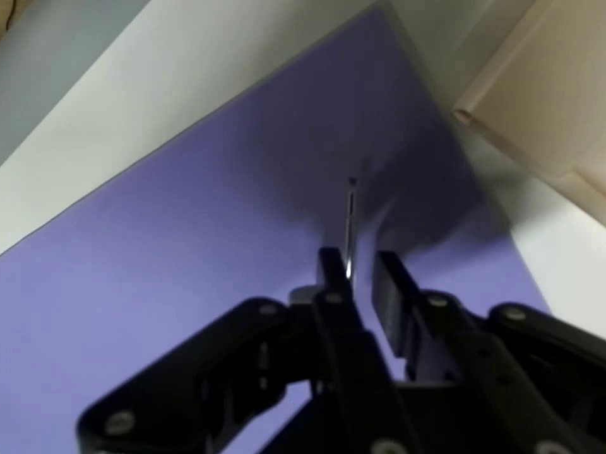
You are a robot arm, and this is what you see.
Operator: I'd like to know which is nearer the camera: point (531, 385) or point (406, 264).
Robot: point (531, 385)
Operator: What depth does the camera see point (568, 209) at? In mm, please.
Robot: roughly 178mm
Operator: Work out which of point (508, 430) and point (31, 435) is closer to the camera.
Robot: point (508, 430)
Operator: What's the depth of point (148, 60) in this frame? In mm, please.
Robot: roughly 168mm
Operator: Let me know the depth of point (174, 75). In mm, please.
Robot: roughly 169mm
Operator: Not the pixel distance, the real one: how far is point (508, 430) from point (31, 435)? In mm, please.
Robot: roughly 234mm
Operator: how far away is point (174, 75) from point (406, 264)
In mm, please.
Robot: roughly 115mm
